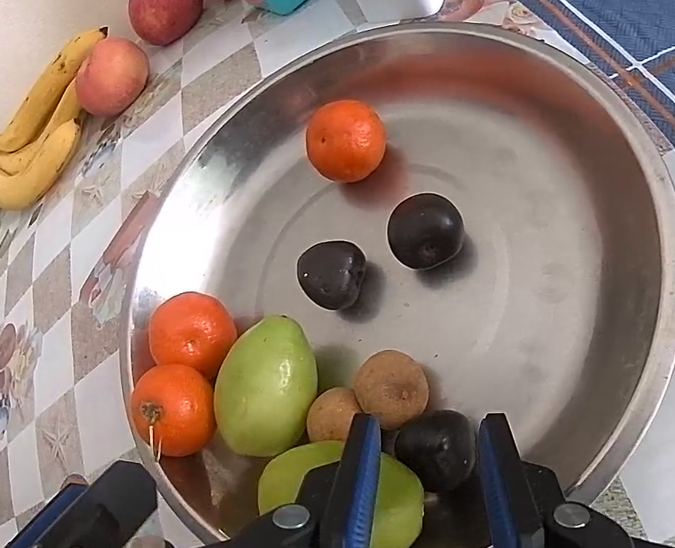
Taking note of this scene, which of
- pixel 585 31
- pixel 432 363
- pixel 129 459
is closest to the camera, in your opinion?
pixel 432 363

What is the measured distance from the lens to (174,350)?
0.19 metres

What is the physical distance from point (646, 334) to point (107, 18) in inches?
22.03

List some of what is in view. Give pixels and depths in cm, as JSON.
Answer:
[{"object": "green fruit", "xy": [266, 387], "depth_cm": 15.9}, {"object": "dark fruit", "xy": [437, 448], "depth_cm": 13.3}]

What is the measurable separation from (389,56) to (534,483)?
19.1 cm

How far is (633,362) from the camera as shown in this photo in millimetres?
110

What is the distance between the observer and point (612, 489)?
0.390 feet

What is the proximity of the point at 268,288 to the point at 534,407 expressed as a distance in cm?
12.8

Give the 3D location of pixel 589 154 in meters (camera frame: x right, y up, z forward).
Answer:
(0.089, 0.045, 0.148)

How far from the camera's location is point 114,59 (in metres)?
0.34

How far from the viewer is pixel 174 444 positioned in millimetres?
162

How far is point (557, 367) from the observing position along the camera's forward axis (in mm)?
142

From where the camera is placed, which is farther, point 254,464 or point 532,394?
point 254,464

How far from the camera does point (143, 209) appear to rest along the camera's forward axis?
0.30 m

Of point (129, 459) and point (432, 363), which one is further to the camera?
point (129, 459)

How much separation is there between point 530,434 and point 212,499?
12.1cm

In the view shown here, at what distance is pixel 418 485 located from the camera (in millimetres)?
129

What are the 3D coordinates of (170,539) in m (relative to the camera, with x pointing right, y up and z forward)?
(-0.088, -0.125, 0.195)
